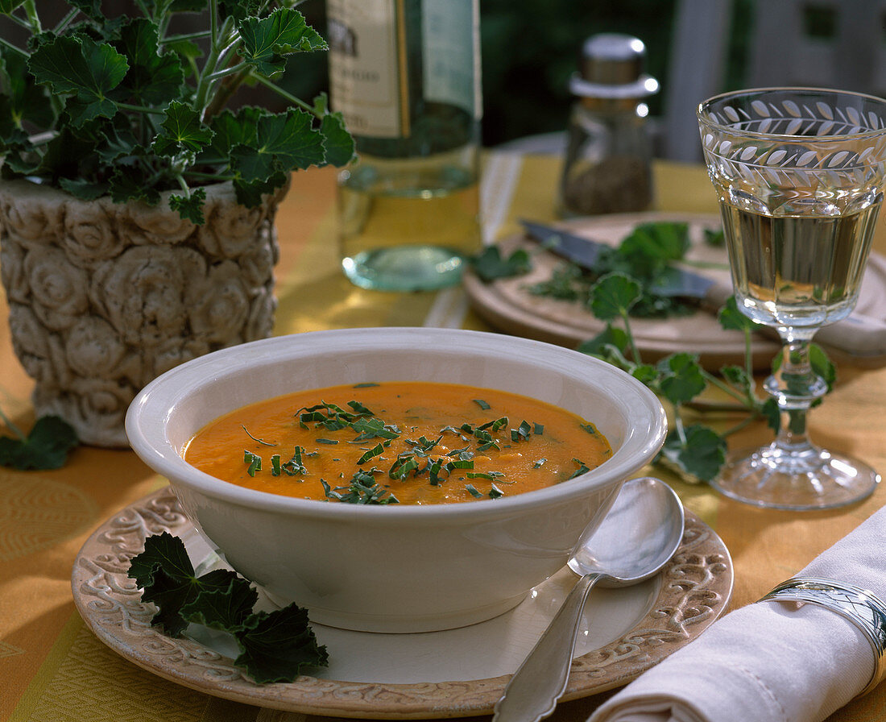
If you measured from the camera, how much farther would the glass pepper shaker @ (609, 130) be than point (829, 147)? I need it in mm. 350 mm
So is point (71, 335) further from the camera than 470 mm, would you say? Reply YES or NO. YES
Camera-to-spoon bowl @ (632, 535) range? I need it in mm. 578 mm
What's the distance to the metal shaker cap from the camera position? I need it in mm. 925 mm
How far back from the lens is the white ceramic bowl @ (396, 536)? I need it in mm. 500 mm
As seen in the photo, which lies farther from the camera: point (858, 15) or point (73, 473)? point (858, 15)
